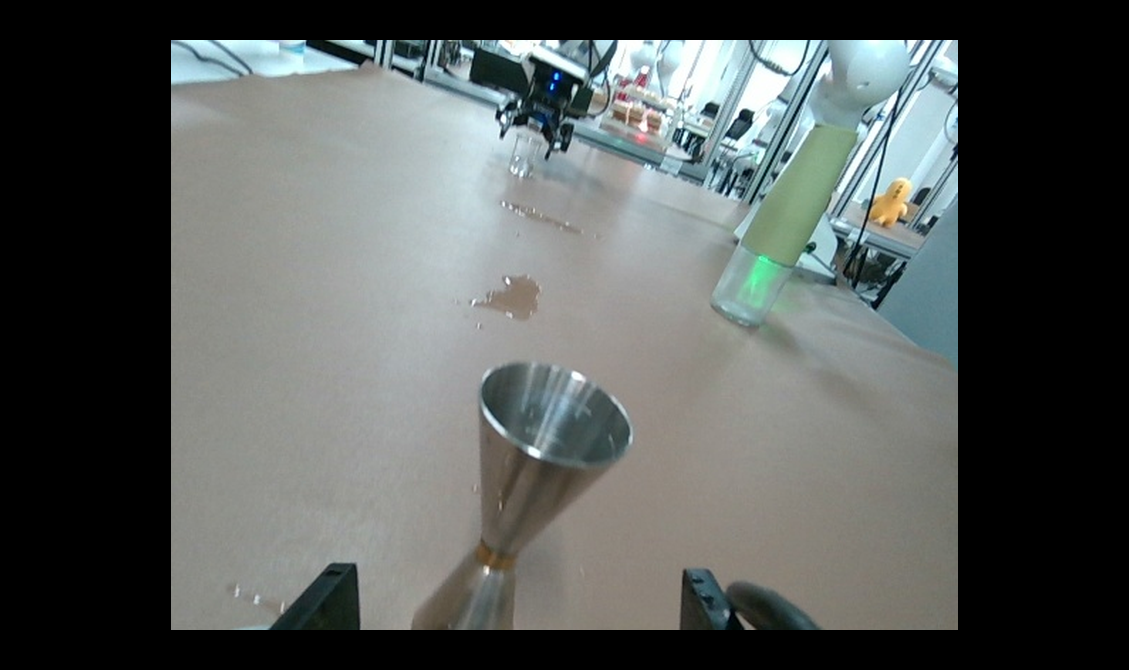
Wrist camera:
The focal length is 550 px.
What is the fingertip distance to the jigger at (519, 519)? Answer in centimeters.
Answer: 2.2 centimetres.
